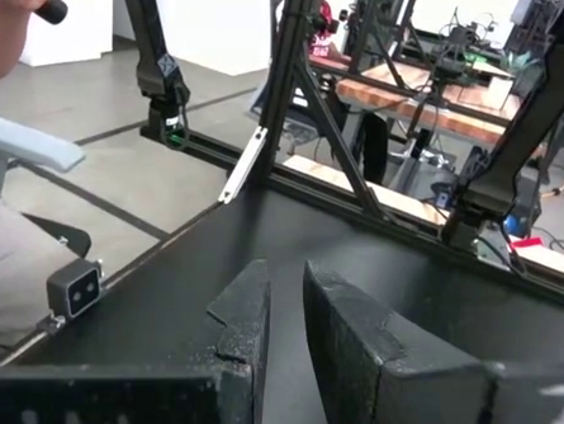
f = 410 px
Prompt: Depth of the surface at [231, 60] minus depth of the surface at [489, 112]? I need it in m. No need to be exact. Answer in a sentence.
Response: The range offset of the surface at [231, 60] beyond the surface at [489, 112] is 2.7 m.

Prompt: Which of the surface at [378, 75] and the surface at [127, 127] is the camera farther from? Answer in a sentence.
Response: Of the two, the surface at [378, 75] and the surface at [127, 127], the farther is the surface at [127, 127].

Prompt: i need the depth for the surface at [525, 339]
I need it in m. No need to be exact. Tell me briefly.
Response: The camera depth at the surface at [525, 339] is 0.5 m.

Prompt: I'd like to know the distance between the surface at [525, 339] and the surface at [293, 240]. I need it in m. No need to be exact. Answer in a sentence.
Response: The actual distance between the surface at [525, 339] and the surface at [293, 240] is close to 0.3 m.

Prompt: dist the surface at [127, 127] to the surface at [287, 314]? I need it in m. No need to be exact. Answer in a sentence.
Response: The Euclidean distance from the surface at [127, 127] to the surface at [287, 314] measures 2.8 m.

